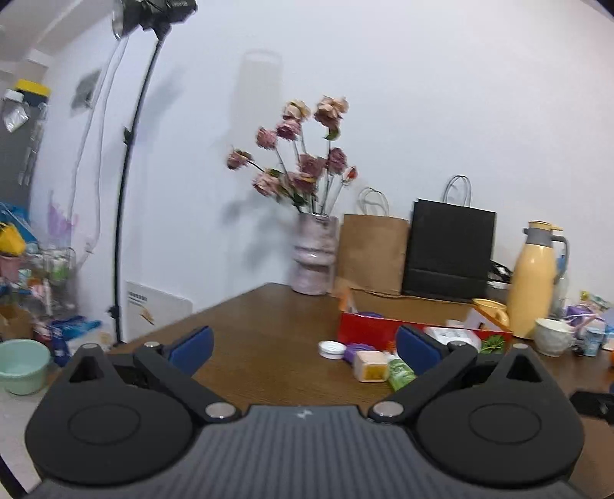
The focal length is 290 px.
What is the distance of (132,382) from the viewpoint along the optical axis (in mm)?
79

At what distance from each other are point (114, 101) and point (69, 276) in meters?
1.066

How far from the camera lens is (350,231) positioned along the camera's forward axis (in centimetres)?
87.1

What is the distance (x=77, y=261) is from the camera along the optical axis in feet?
4.311

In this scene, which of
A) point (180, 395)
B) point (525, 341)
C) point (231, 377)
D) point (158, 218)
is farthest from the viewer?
point (158, 218)

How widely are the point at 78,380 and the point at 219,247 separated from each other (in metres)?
1.012

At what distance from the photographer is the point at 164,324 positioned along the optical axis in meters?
1.136

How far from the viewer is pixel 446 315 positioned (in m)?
0.638

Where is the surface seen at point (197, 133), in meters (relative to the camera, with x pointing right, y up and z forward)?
(-0.440, 0.504, 1.038)

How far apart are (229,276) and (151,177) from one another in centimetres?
59.3

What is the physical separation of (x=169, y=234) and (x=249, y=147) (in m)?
0.491

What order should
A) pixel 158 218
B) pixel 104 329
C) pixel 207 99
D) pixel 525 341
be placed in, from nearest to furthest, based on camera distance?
pixel 525 341 → pixel 207 99 → pixel 158 218 → pixel 104 329

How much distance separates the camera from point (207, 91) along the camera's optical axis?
3.337 ft

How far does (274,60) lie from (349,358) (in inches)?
42.53

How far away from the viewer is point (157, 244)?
1.125 m

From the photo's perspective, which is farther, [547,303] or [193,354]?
[547,303]

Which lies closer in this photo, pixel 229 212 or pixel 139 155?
pixel 229 212

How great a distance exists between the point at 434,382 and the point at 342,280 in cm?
80.2

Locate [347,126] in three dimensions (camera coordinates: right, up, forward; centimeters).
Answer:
(14.3, 43.3, 88.5)

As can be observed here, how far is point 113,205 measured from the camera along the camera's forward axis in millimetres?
1195

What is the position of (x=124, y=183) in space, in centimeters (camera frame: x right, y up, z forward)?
(-56.7, 22.8, 74.7)

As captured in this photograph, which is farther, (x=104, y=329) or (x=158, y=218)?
(x=104, y=329)

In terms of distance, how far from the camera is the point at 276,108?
0.945 meters
